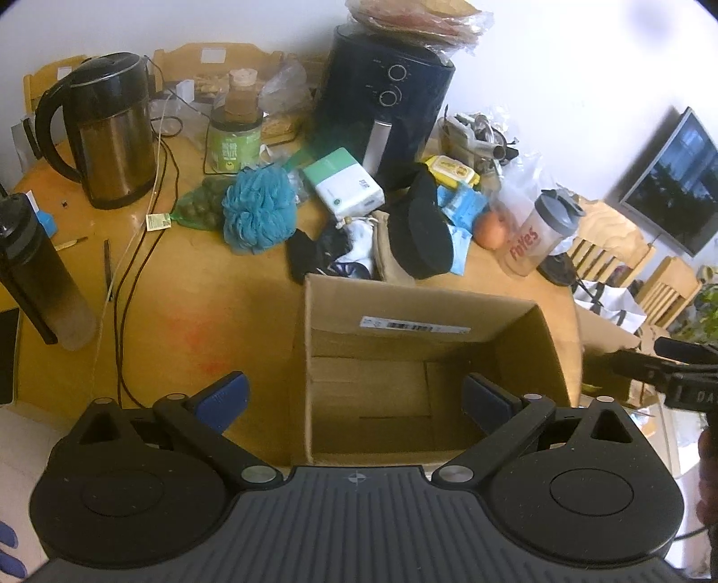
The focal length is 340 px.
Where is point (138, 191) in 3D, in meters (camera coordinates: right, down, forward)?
(-0.395, -0.195, 0.490)

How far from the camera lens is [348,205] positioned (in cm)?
53.1

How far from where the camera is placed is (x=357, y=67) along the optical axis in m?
0.485

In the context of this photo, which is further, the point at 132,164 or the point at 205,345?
the point at 132,164

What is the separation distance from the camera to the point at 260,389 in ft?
1.268

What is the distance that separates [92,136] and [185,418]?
0.539 m

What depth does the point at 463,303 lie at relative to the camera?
1.084ft

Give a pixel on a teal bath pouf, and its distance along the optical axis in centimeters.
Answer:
[258,210], 41.9 centimeters

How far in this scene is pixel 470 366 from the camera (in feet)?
1.437

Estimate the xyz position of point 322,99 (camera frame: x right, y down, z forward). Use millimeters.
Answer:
(-65, -391, 570)

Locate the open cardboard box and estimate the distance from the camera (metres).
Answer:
(515, 323), 0.364 metres

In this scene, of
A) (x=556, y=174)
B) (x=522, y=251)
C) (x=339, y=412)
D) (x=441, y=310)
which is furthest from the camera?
(x=556, y=174)

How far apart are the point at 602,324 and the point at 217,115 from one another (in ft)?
3.314

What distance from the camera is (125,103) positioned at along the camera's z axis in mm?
353

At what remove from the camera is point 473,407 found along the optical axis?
4.85 inches

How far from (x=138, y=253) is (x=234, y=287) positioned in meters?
0.177

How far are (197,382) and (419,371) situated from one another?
0.957 feet

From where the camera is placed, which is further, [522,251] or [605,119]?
[605,119]

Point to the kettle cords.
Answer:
(120,287)

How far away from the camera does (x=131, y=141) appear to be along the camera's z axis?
418 mm
